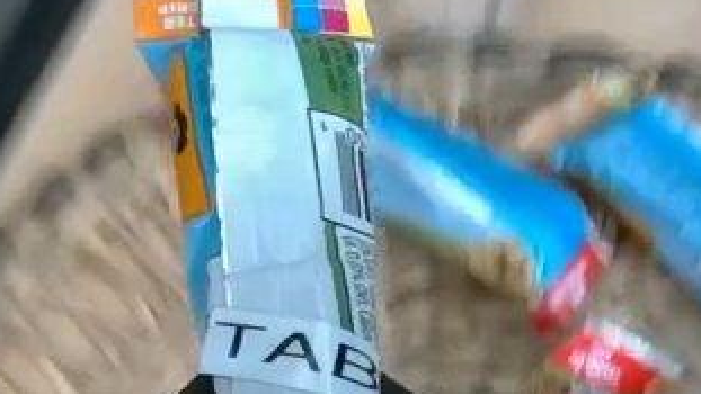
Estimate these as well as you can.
Q: Please tell me the depth of pixel 55,181 as seen from the camera. A rough figure will do.
A: 9in
Q: Is it pixel 1,246 or the green-and-white granola bar at 294,206 that's farther from the camera?
A: pixel 1,246
Q: What is the depth value of pixel 336,201? A rough figure will do.
A: 4in
Q: distance from the green-and-white granola bar at 294,206 to pixel 623,208? A rough figure will do.
A: 5in
Q: What's the z-distance of pixel 623,208 from the camera? A rough figure will do.
A: 8in
Q: Quick one: pixel 458,34 or pixel 433,212, which is farther out from the camera?
A: pixel 458,34
Q: Looking at this photo, what's the depth of pixel 181,370? A rough figure will do.
A: 8in
